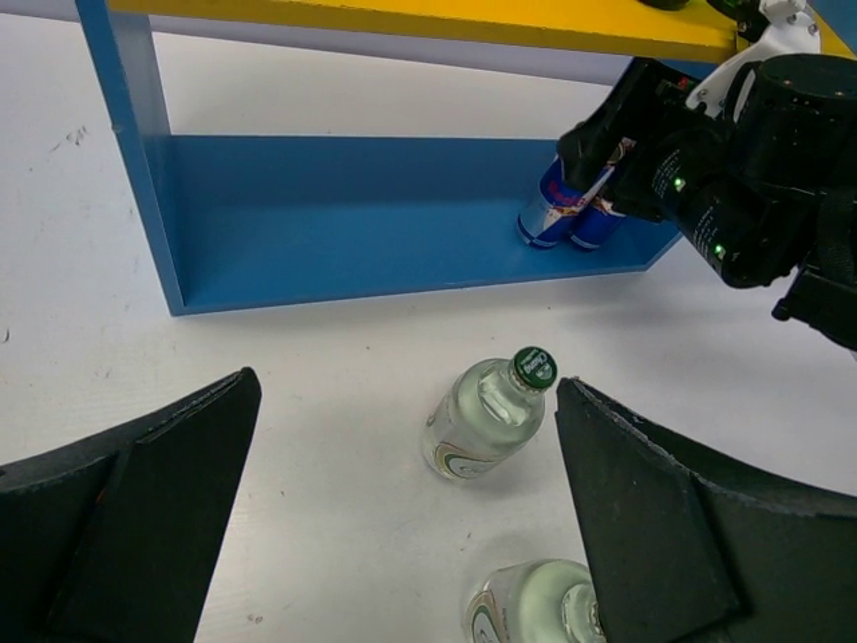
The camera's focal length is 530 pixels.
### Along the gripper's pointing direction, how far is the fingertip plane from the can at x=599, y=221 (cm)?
34.5

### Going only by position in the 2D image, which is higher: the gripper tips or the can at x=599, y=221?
the can at x=599, y=221

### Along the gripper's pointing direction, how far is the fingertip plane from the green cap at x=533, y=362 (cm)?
9.7

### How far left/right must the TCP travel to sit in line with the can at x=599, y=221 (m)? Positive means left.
-0.179

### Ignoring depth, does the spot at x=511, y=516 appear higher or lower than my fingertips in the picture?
lower

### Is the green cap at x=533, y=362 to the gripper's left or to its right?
right

